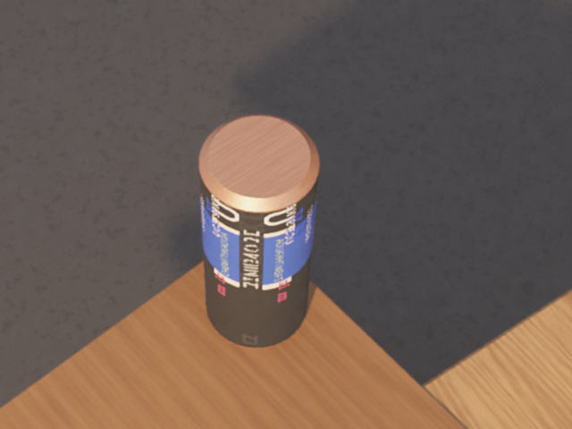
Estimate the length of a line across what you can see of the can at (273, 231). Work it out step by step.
Actual size ≈ 5.1 cm
Edges: (202, 231), (313, 231)
Size in the image = 313 − 202 = 111 px
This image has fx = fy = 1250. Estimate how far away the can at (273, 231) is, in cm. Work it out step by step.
Distance from the camera = focal length × actual size / size in the image = 1250 × 5.1 / 111 = 57.4 cm
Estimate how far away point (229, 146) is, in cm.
55.1
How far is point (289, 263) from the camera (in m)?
0.580
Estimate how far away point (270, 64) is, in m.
1.701
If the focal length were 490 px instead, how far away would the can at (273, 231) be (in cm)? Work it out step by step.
Distance from the camera = focal length × actual size / size in the image = 490 × 5.1 / 111 = 22.5 cm
